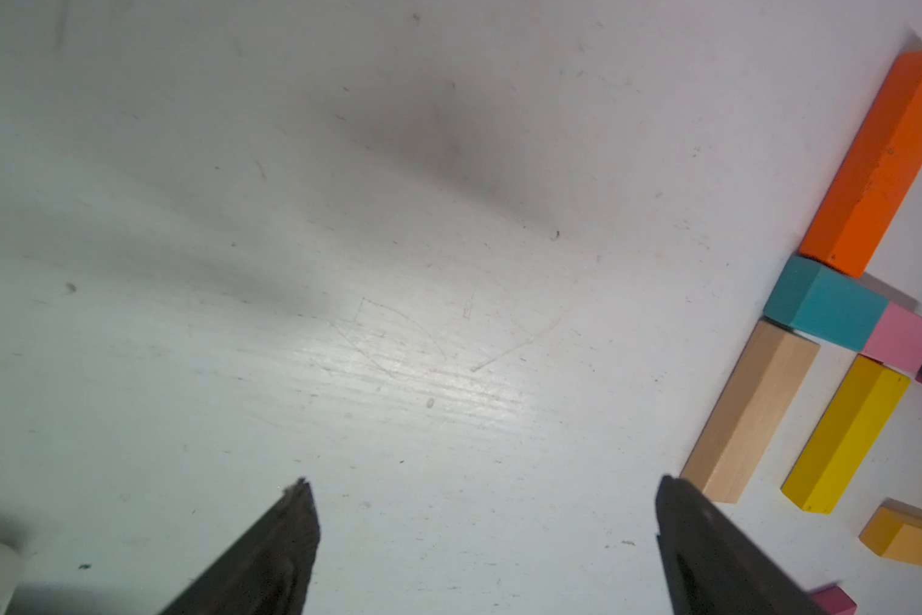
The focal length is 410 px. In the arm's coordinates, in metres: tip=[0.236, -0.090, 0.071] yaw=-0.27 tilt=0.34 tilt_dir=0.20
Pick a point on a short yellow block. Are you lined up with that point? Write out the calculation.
Short yellow block: pixel (871, 392)
Spot straight below the gripper: (445, 362)
Gap right in the image ≈ 0.231 m
Gap up in the image ≈ -0.050 m
Image right, in the arm's axes = (cos(yaw), sin(yaw)) = (cos(-0.27), sin(-0.27)) = (0.964, -0.267)
Image up, in the arm's axes = (-sin(yaw), cos(yaw)) = (0.267, 0.964)
Move = gap right · image right + gap up · image up = 0.231 · (0.964, -0.267) + (-0.050) · (0.267, 0.964) = (0.209, -0.110) m
Goal = tip + move = (0.236, -0.090) + (0.209, -0.110) = (0.445, -0.200) m
Distance to move = √(0.209² + (-0.110)²) = 0.236 m
Lined up (within 0.02 m)? 0.236 ≥ 0.02, so no
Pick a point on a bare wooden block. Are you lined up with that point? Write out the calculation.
Bare wooden block: pixel (777, 357)
Spot straight below the gripper: (445, 362)
Gap right in the image ≈ 0.152 m
Gap up in the image ≈ -0.016 m
Image right, in the arm's axes = (cos(yaw), sin(yaw)) = (cos(-0.27), sin(-0.27)) = (0.964, -0.267)
Image up, in the arm's axes = (-sin(yaw), cos(yaw)) = (0.267, 0.964)
Move = gap right · image right + gap up · image up = 0.152 · (0.964, -0.267) + (-0.016) · (0.267, 0.964) = (0.142, -0.056) m
Goal = tip + move = (0.236, -0.090) + (0.142, -0.056) = (0.378, -0.146) m
Distance to move = √(0.142² + (-0.056)²) = 0.153 m
Lined up (within 0.02 m)? 0.153 ≥ 0.02, so no
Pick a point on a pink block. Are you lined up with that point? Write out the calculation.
Pink block: pixel (903, 339)
Spot straight below the gripper: (445, 362)
Gap right in the image ≈ 0.240 m
Gap up in the image ≈ -0.021 m (as if seen from straight overhead; perspective puts the point's pixel above the landing spot)
Image right, in the arm's axes = (cos(yaw), sin(yaw)) = (cos(-0.27), sin(-0.27)) = (0.964, -0.267)
Image up, in the arm's axes = (-sin(yaw), cos(yaw)) = (0.267, 0.964)
Move = gap right · image right + gap up · image up = 0.240 · (0.964, -0.267) + (-0.021) · (0.267, 0.964) = (0.226, -0.084) m
Goal = tip + move = (0.236, -0.090) + (0.226, -0.084) = (0.462, -0.174) m
Distance to move = √(0.226² + (-0.084)²) = 0.241 m
Lined up (within 0.02 m)? 0.241 ≥ 0.02, so no
